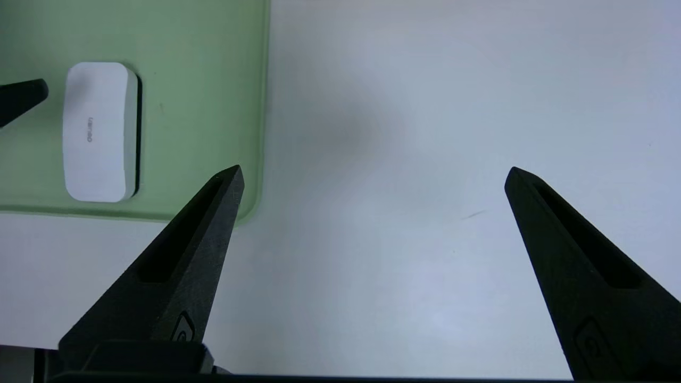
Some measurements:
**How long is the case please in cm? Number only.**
12.9

